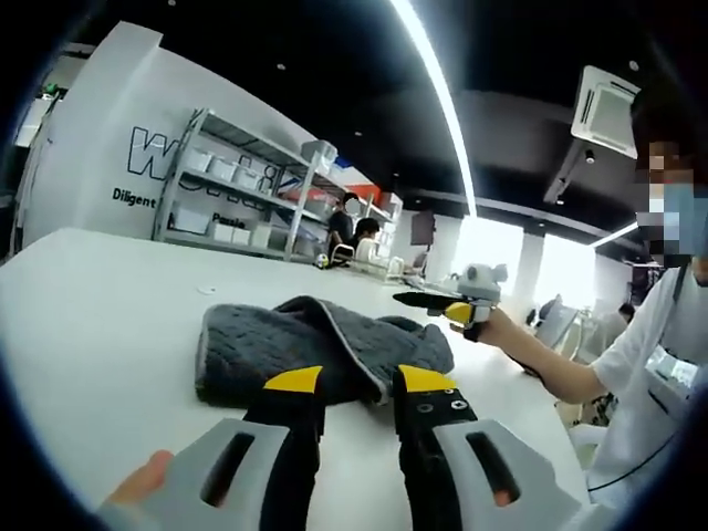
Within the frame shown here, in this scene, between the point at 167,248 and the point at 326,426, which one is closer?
the point at 326,426

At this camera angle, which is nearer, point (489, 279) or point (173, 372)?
point (173, 372)

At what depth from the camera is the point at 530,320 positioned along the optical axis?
443.0 cm

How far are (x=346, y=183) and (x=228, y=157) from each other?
8.685 ft

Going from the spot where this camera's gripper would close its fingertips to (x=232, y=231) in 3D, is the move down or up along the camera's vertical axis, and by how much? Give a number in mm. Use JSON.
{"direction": "up", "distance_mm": 413}

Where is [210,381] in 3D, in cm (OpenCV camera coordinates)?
(-11.1, 8.8, 13.5)

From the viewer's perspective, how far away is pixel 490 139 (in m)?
2.763

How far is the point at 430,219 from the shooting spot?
230.0cm

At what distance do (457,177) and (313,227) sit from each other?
10.098 feet

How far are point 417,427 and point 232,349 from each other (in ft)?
0.545

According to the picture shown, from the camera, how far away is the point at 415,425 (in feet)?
0.219

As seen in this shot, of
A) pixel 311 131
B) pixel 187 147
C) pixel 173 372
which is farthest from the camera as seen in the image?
pixel 311 131

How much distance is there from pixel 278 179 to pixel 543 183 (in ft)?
15.063

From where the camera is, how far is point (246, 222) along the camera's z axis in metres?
2.728

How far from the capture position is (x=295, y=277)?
846 mm

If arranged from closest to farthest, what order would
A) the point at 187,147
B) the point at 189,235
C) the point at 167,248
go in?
the point at 167,248
the point at 187,147
the point at 189,235

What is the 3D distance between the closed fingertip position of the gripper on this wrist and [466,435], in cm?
7.7

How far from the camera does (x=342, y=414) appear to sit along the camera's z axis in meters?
0.178

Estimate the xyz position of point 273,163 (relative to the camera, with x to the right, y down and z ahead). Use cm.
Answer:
(-113.6, -137.3, 279.9)

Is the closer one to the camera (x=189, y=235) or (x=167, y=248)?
(x=167, y=248)

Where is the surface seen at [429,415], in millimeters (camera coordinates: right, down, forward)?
(27, 56, 71)

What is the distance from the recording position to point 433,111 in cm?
248.8

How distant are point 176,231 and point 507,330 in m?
2.315

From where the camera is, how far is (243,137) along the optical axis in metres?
1.997

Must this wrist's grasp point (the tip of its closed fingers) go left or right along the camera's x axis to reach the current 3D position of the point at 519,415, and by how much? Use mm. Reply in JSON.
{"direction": "right", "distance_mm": 208}

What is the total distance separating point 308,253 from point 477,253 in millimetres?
4308

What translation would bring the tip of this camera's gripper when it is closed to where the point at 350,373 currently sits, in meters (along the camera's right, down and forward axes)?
(-0.005, 0.057, 0.091)
